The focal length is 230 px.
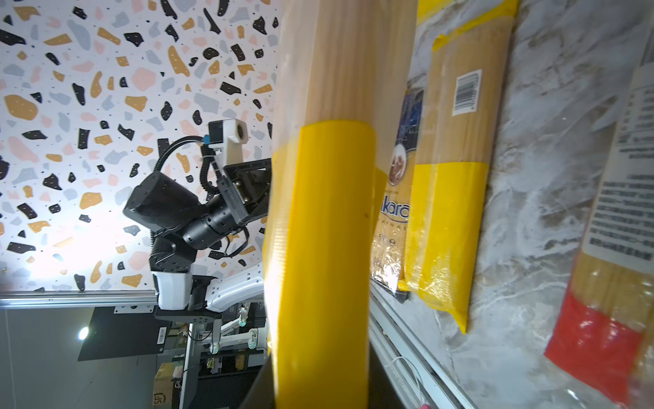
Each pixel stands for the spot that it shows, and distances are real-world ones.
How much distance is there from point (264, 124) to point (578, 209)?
2.354ft

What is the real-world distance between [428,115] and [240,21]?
65.5 cm

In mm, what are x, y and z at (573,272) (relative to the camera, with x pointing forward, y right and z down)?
(150, 165, 43)

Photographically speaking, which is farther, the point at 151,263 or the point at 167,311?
the point at 167,311

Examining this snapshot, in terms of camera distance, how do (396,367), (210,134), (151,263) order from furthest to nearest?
1. (151,263)
2. (210,134)
3. (396,367)

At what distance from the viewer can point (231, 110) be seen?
70.1 centimetres

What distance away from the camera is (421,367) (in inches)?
11.14

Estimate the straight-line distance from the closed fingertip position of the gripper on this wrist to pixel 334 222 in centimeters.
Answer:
5.3

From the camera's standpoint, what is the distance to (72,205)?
0.644 m

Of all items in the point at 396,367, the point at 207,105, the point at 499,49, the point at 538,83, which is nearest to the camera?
the point at 396,367

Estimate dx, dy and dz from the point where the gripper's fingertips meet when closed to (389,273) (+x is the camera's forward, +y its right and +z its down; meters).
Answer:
(0.227, 0.095, 0.043)

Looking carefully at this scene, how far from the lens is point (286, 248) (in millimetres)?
70

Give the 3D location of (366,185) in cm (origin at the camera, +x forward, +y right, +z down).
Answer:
(6.9, 1.3, -0.5)

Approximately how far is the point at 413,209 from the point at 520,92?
144 mm

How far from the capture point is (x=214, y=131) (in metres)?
0.325

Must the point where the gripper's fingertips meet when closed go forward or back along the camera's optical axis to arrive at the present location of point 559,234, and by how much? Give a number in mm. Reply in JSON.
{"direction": "forward", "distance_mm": 77}

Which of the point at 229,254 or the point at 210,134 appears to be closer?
the point at 210,134

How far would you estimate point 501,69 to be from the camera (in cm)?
21.6

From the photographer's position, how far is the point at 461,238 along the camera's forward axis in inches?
8.94

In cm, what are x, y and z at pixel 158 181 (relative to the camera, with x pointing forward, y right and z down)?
(29.0, -20.7, -2.5)

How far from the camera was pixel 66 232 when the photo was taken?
64.9cm

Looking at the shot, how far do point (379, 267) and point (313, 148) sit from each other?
0.991 ft

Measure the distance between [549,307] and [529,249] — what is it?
0.136ft

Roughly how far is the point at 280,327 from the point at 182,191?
0.311 metres

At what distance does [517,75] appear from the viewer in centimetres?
21.1

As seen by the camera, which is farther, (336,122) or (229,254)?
(229,254)

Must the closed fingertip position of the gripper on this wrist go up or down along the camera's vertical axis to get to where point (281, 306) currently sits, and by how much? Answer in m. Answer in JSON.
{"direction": "up", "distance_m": 0.022}
